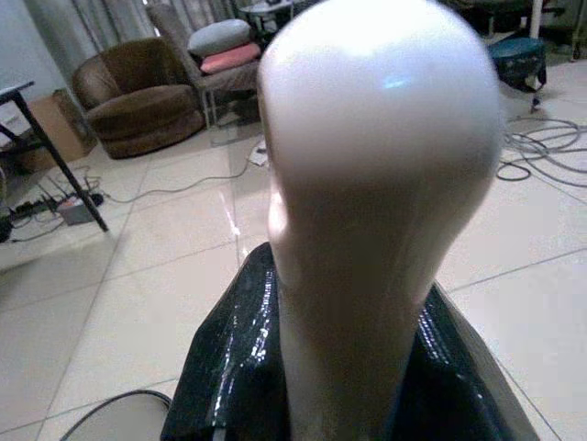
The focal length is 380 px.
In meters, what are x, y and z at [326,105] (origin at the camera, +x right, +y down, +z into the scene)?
(0.004, -0.015, 0.047)

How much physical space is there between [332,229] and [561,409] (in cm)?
84.5

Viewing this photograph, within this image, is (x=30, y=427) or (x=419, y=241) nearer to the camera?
(x=419, y=241)

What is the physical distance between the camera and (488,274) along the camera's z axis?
923 mm

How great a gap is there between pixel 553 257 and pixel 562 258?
0.061 feet

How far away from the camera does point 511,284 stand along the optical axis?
2.905 feet

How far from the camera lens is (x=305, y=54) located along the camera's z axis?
52 millimetres

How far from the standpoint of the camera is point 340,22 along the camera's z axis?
0.051 meters

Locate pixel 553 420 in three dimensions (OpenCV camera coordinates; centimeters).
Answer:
(45.4, 35.3, 66.0)

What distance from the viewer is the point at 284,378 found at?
2.41 inches

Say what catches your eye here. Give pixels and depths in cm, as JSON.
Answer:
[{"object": "broom handle", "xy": [367, 183], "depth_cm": 4.9}]

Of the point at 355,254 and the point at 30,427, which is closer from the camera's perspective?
the point at 355,254

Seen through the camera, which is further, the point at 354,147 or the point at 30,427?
the point at 30,427

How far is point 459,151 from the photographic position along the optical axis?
5.1cm

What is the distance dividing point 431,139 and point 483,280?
0.982 m

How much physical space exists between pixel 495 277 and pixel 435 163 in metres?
0.992

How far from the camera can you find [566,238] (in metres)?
0.954

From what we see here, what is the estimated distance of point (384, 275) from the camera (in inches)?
2.26
